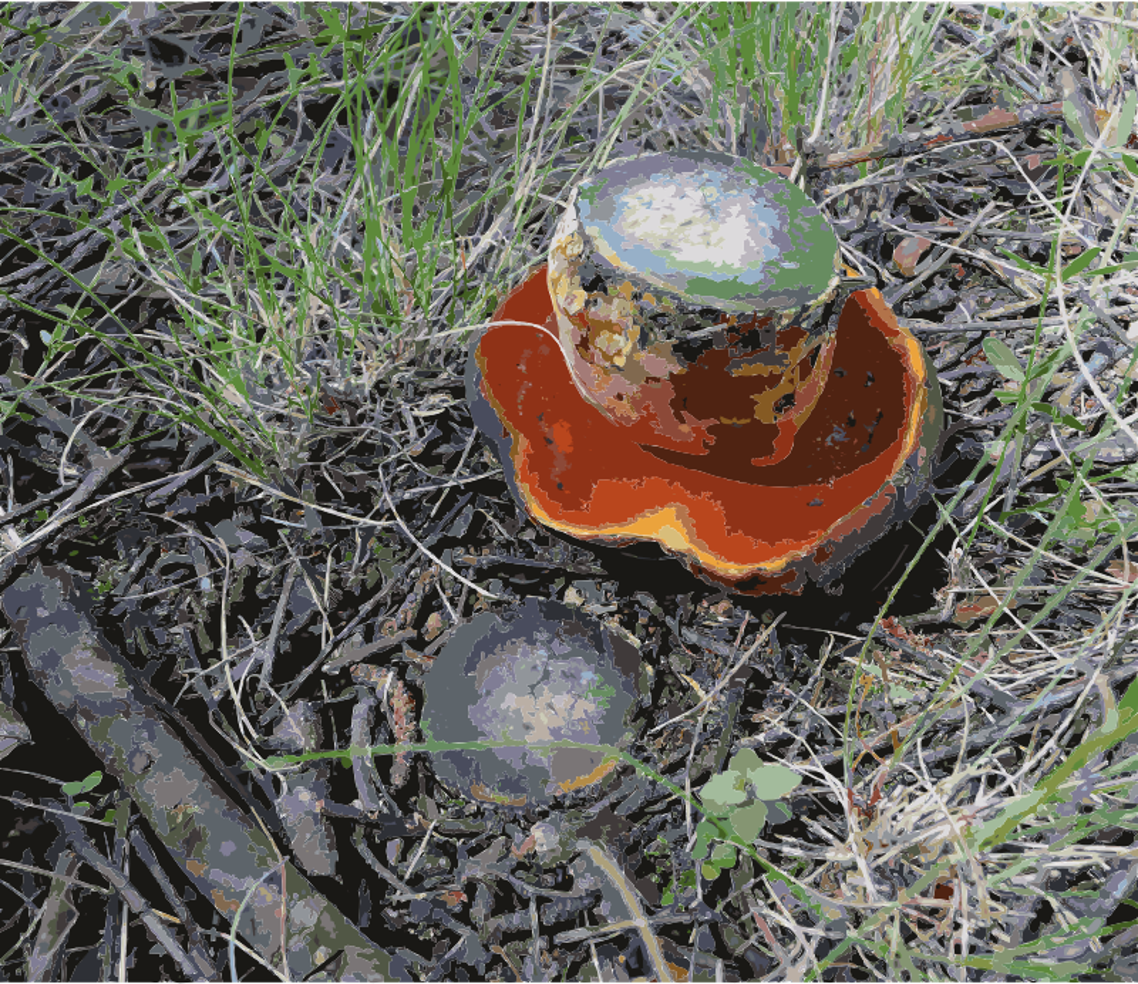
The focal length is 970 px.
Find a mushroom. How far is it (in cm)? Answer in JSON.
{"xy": [706, 380], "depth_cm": 23.9}
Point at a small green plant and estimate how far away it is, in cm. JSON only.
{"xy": [740, 808], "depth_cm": 24.6}
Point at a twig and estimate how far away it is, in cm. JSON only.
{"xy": [945, 134], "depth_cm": 31.6}
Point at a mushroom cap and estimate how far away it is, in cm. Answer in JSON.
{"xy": [697, 502], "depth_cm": 26.4}
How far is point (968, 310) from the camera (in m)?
0.33
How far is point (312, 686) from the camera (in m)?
0.28
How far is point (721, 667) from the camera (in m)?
0.28
